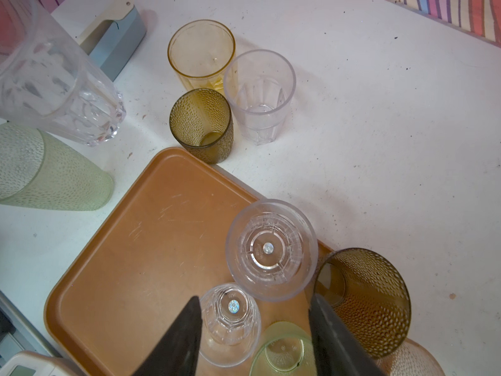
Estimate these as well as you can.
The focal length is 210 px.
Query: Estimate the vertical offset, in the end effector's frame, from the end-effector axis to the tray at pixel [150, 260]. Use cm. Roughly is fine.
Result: Down: 12 cm
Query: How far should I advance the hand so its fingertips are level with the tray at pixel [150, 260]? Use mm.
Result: Approximately 148 mm
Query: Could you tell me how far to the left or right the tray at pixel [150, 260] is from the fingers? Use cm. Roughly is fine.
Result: Left: 13 cm
